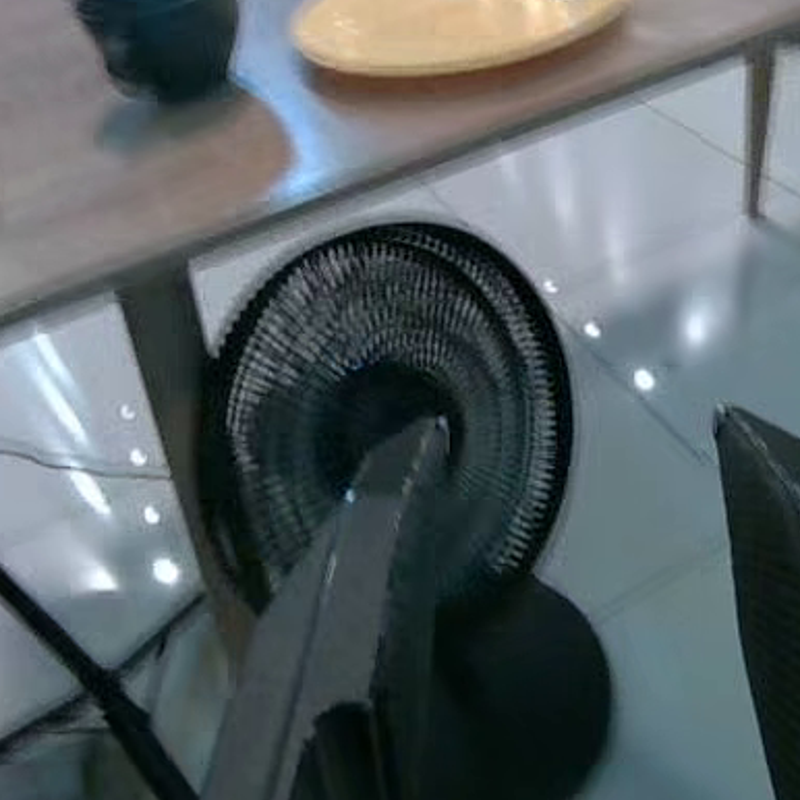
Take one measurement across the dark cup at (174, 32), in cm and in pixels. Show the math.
Actual size: about 8.9 cm
Edges: (100, 47), (236, 20)
Size in pixels = sqrt((236 - 100)^2 + (47 - 20)^2) = 139 px
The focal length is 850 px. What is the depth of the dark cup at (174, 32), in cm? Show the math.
Distance from the camera = focal length * actual size / size in pixels = 850 * 8.9 / 139 = 54.4 cm
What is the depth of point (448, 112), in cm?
49.7
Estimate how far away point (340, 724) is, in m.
0.065
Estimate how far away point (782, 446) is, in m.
0.097
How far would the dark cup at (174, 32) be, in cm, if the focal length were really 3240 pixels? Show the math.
Distance from the camera = focal length * actual size / size in pixels = 3240 * 8.9 / 139 = 207.5 cm
